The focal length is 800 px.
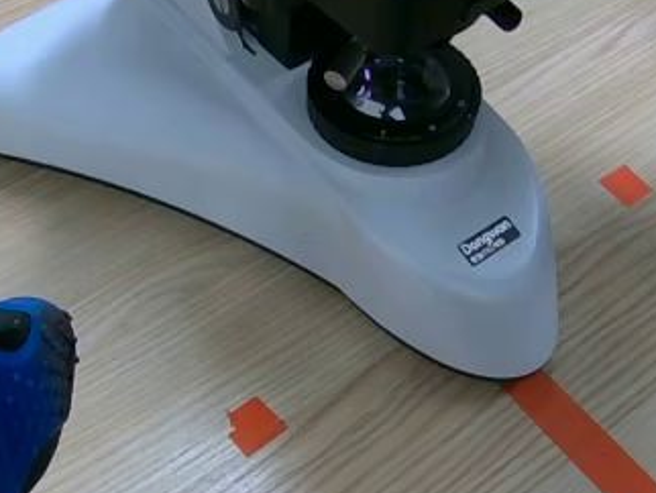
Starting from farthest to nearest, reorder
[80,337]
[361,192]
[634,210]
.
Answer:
1. [634,210]
2. [80,337]
3. [361,192]

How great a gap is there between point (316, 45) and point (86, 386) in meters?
0.16

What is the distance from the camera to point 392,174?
0.29 m

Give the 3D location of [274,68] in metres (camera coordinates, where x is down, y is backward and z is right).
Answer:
(-0.067, -0.316, -0.021)

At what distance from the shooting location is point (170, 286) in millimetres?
349

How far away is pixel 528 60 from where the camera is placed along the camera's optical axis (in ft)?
1.47

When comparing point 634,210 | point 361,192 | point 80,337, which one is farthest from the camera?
point 634,210

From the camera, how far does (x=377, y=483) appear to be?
0.970ft

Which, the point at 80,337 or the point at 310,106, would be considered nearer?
the point at 310,106

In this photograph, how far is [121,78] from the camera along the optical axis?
348 mm

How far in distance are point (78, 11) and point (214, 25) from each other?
9.5 centimetres

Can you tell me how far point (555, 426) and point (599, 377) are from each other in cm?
3.2

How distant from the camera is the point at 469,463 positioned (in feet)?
0.99

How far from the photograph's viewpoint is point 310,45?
0.971ft

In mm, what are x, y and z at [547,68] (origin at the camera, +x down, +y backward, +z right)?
(-94, -444, 117)

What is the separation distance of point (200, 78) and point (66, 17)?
8.6 centimetres

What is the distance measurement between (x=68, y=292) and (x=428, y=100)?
17.2 cm

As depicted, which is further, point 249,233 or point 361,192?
point 249,233

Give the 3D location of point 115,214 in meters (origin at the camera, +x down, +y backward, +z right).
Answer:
(-0.014, -0.372, -0.098)

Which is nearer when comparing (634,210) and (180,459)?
(180,459)

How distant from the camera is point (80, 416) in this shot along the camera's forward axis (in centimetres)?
30.9

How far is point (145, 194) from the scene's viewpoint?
359 mm

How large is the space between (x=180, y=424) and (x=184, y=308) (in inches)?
2.15
